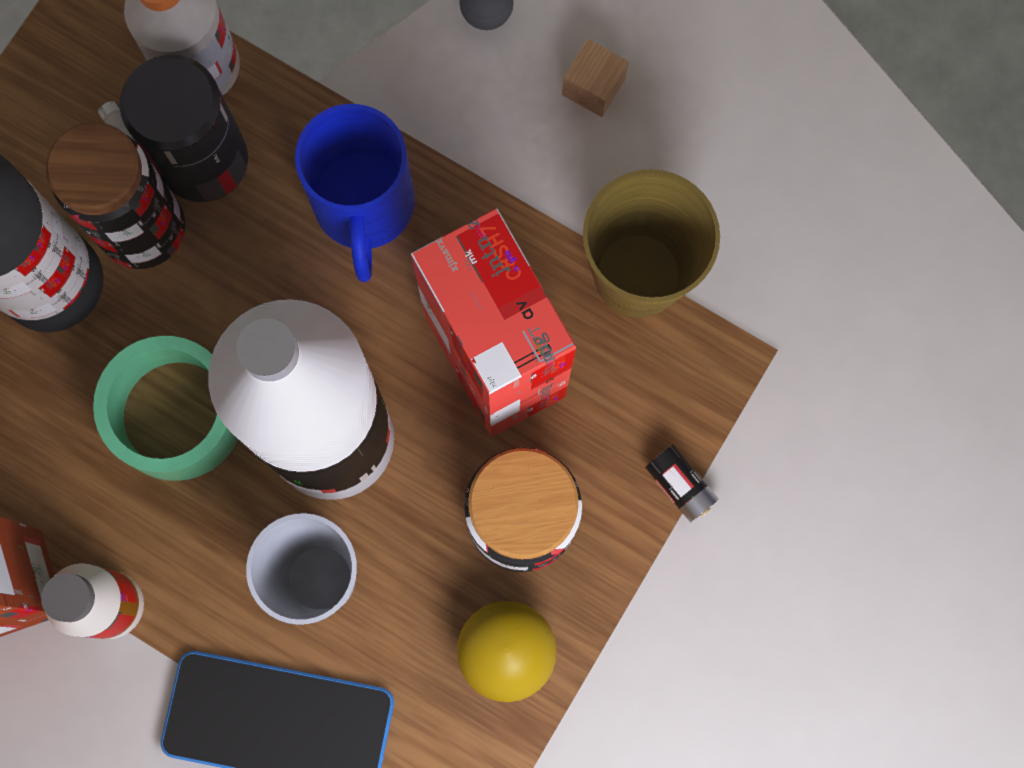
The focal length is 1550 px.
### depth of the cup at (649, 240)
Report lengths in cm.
112.2 cm

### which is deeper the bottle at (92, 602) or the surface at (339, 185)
The surface at (339, 185)

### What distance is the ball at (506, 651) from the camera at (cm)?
100.6 cm

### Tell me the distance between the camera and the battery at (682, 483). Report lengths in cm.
106.8 cm

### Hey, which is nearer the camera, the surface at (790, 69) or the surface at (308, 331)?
The surface at (308, 331)

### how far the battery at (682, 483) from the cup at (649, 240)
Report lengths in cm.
18.1 cm

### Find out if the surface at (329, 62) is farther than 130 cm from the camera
Yes

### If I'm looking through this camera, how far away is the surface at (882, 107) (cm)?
114.8 cm

